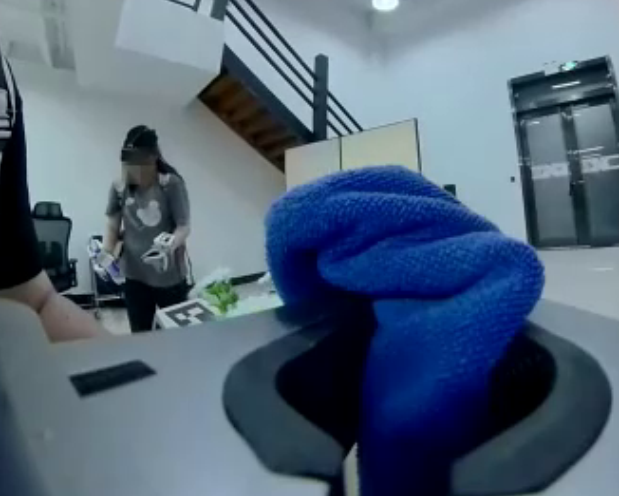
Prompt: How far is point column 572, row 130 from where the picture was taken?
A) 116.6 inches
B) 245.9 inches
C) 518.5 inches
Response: A

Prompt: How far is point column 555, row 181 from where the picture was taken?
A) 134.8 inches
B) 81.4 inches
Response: A

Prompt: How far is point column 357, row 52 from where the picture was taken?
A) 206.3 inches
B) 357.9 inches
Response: A

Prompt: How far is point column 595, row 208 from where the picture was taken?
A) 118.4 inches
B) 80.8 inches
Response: A

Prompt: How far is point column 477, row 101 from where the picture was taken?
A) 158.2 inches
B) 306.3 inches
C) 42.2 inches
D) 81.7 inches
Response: A

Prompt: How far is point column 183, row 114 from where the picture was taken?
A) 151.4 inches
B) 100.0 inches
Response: A

